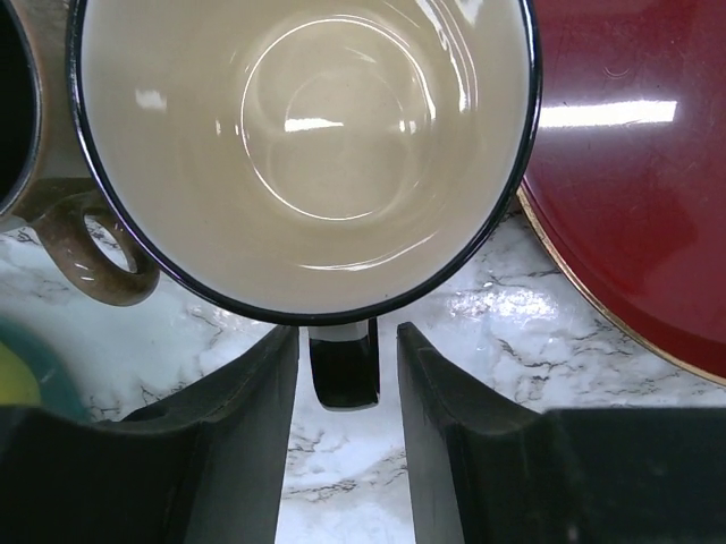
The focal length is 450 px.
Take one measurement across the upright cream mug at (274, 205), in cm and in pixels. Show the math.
Actual span ≈ 7.8 cm
Edge pixels: (110, 205), (507, 205)
Apparent span = 507 - 110 = 397 px
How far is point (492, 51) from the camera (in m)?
0.088
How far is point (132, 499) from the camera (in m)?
0.051
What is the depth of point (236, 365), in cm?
10.5
